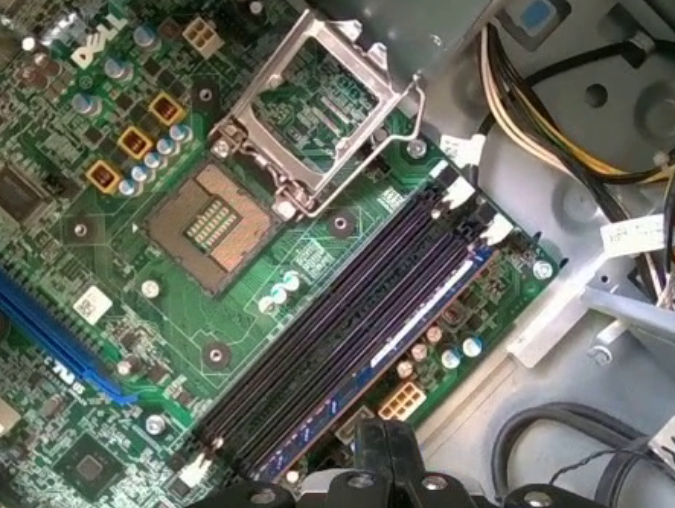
Question: What's the camera depth reading for the point at 386,310? Measure in centimeters.
Answer: Around 24.3 centimetres

Question: How far away does the point at 674,475 sit from the point where this was shot? Measure in centimeters.
Answer: Around 20.9 centimetres

Question: Can you tell how far the point at 563,11 is from the camera? Measure in centimeters.
Answer: Around 25.0 centimetres

Question: How far does the camera sit from the open processor socket near 317,109? Measure in centimeters.
Answer: Around 24.3 centimetres

Question: What's the length of the vector from the point at 674,475 to the open processor socket near 317,109? Measure in centimeters.
Answer: Around 18.9 centimetres

